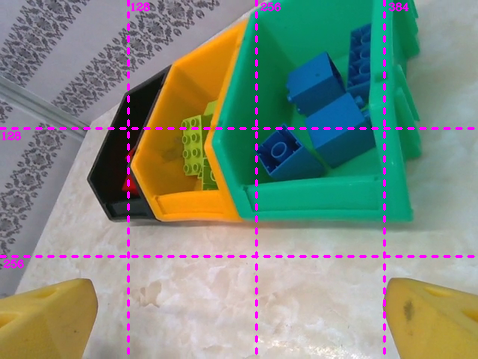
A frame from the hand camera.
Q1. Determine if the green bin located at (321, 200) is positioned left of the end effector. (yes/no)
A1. No

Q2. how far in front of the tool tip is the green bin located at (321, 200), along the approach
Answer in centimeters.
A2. 9.2

